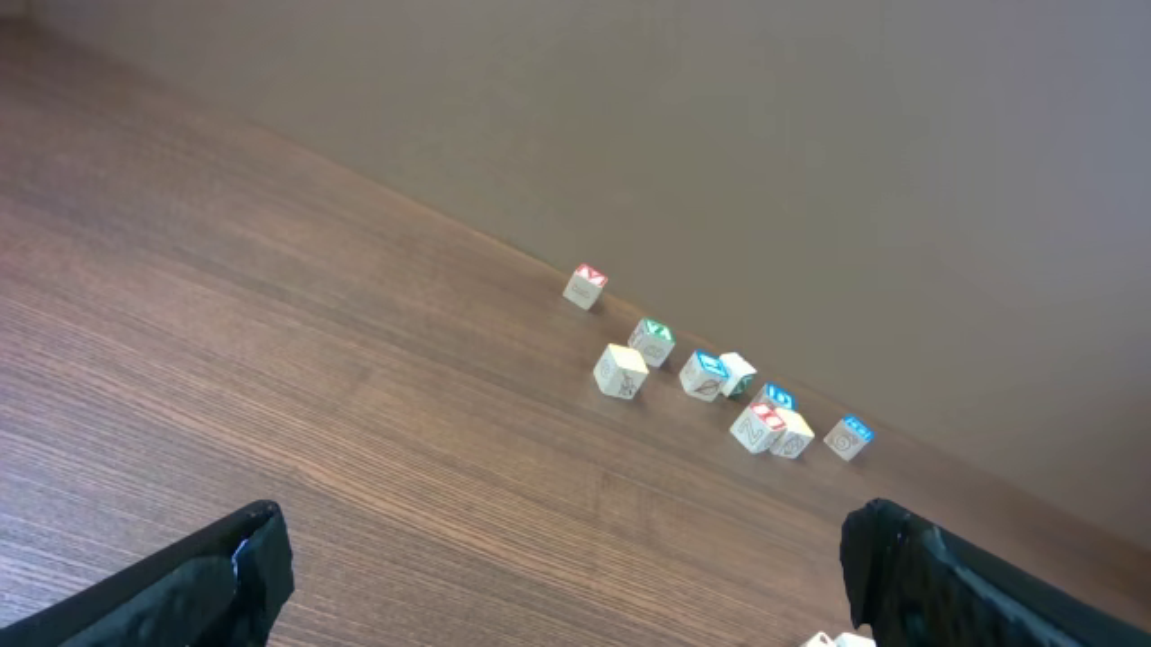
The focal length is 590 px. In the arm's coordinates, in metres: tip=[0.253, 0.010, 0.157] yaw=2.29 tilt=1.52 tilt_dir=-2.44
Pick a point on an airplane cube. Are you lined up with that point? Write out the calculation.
Airplane cube: at (705, 374)
Spot straight below the gripper: below the picture
Offset right in the picture ≈ 0.198 m
Offset up in the picture ≈ 0.367 m
Picture right, in the arm's axes = (cos(yaw), sin(yaw)) = (cos(2.29), sin(2.29)) = (-0.659, 0.752)
Picture up, in the arm's axes = (-sin(yaw), cos(yaw)) = (-0.752, -0.659)
Move = offset right × picture right + offset up × picture up = 0.198 × (-0.659, 0.752) + 0.367 × (-0.752, -0.659) = (-0.406, -0.093) m
Goal = tip + move = (0.253, 0.010) + (-0.406, -0.093) = (-0.153, -0.083) m
Length of the move = √((-0.406)² + (-0.093)²) = 0.417 m
Lined up (within 0.02 m)? 0.417 ≥ 0.02, so no
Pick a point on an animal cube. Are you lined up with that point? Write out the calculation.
Animal cube: at (621, 369)
Spot straight below the gripper: below the picture
Offset right in the picture ≈ 0.109 m
Offset up in the picture ≈ 0.315 m
Picture right, in the arm's axes = (cos(yaw), sin(yaw)) = (cos(2.29), sin(2.29)) = (-0.659, 0.752)
Picture up, in the arm's axes = (-sin(yaw), cos(yaw)) = (-0.752, -0.659)
Move = offset right × picture right + offset up × picture up = 0.109 × (-0.659, 0.752) + 0.315 × (-0.752, -0.659) = (-0.309, -0.126) m
Goal = tip + move = (0.253, 0.010) + (-0.309, -0.126) = (-0.056, -0.116) m
Length of the move = √((-0.309)² + (-0.126)²) = 0.334 m
Lined up (within 0.02 m)? 0.334 ≥ 0.02, so no
